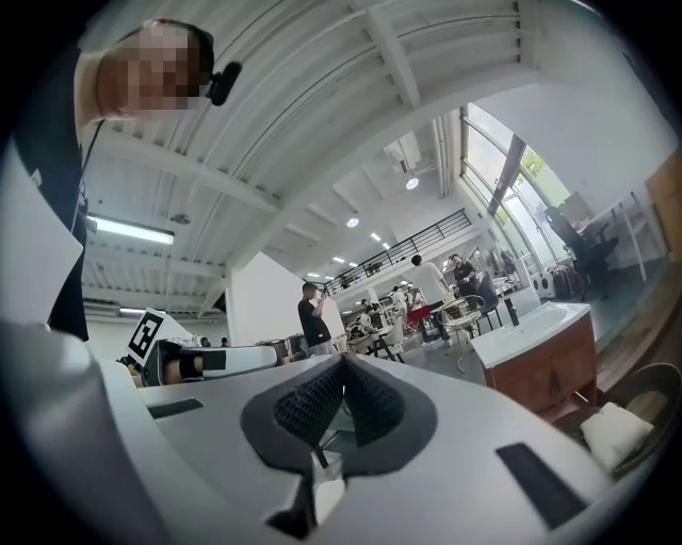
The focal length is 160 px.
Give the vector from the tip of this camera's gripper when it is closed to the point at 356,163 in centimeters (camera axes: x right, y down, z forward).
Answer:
(12.7, -124.9, 142.4)

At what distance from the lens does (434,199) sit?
5.936m

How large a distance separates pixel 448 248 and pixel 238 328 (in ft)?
22.810

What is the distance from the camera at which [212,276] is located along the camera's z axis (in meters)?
2.563

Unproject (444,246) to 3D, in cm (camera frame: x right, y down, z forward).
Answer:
(392.0, -110.2, 571.4)

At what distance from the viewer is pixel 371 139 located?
1316 millimetres

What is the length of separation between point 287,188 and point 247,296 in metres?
2.091

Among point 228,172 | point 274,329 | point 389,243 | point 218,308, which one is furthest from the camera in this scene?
point 389,243

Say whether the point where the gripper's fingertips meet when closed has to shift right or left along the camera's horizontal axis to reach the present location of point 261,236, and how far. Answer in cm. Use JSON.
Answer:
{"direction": "left", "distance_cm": 117.4}

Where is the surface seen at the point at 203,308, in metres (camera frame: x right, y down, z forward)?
(-3.851, 0.918, 3.480)

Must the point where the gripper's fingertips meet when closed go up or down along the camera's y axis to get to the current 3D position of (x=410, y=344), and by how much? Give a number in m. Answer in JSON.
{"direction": "down", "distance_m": 1.613}

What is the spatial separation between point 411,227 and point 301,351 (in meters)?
6.137

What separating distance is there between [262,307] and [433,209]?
22.852 ft

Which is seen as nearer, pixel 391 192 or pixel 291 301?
pixel 291 301

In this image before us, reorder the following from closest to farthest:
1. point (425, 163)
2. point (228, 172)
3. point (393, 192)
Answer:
point (228, 172) < point (425, 163) < point (393, 192)

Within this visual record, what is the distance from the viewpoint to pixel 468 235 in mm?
5225

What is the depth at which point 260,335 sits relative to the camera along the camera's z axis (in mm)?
2686

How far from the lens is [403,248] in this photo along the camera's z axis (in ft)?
21.511

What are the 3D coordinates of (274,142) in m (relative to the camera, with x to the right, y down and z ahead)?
(-0.740, -1.384, 1.322)

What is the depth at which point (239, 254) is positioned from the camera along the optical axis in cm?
238.7

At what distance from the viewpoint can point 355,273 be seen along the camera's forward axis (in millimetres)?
6864

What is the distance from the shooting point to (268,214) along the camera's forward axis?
2.015 m

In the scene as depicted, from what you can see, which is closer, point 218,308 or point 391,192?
point 218,308

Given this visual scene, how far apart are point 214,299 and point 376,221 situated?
19.796 feet

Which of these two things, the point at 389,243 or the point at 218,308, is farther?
the point at 389,243

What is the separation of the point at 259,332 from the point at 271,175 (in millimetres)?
2601

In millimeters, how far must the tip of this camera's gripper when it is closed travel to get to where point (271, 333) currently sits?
3376
